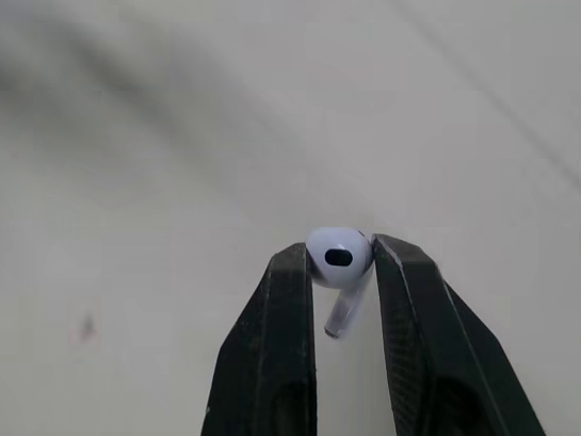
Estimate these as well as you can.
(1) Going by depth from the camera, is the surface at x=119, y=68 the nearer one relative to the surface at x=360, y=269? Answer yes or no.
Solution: no
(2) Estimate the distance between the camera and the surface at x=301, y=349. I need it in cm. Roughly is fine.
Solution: around 6 cm
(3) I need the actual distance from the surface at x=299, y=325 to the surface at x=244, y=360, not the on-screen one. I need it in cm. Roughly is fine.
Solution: around 1 cm
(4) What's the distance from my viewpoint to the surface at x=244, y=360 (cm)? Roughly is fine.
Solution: around 6 cm
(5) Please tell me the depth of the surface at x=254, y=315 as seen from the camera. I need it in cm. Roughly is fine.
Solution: around 7 cm
